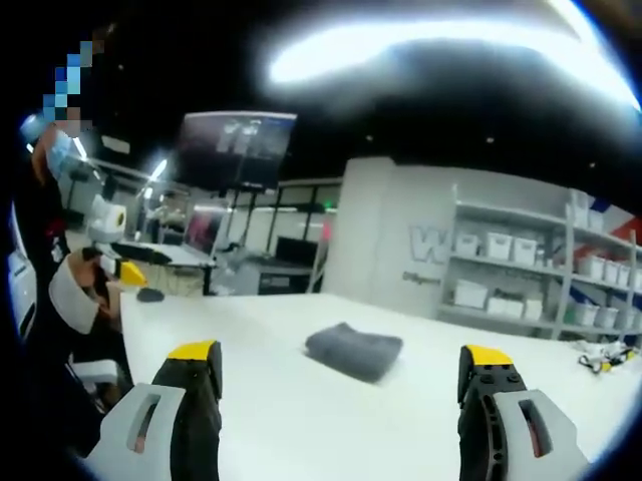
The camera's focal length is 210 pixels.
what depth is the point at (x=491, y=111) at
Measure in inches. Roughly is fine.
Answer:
57 in
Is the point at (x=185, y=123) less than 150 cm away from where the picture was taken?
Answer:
Yep
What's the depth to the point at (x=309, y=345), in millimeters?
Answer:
448 mm
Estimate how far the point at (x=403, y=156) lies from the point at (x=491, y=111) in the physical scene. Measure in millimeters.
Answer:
1539 mm
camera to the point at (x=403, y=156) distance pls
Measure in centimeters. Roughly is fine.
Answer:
284 cm
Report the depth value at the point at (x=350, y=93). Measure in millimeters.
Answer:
1983 mm
